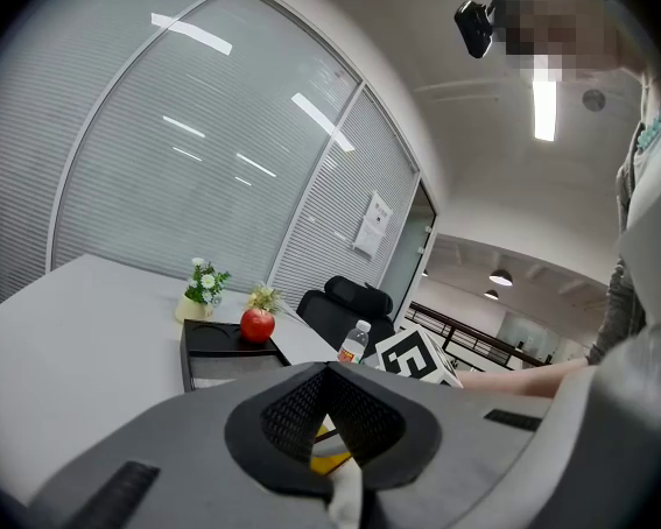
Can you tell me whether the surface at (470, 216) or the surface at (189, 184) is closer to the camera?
surface at (189, 184)
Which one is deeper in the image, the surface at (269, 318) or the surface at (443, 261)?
surface at (443, 261)
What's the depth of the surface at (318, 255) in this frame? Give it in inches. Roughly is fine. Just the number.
46
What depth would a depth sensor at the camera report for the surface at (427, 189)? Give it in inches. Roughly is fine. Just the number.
75
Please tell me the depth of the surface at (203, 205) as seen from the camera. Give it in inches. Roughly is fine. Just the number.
26
